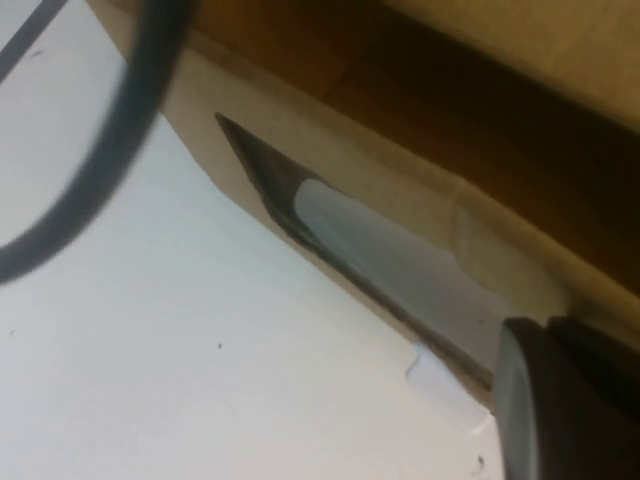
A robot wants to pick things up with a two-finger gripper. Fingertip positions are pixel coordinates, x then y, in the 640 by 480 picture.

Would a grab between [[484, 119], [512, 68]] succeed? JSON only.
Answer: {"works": true}

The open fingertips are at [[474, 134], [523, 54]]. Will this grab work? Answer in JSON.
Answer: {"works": true}

